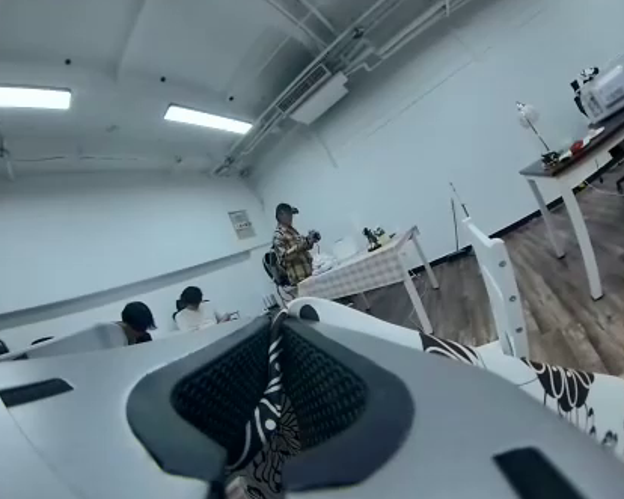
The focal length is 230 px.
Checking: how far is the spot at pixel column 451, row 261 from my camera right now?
2.929 meters
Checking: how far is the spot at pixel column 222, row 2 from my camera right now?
1.305 meters
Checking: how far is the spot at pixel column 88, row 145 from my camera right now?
1.767 meters
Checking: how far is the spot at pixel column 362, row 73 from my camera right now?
2.842 meters
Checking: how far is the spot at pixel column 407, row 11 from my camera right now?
2.050 meters
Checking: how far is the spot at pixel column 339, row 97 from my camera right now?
2.939 meters
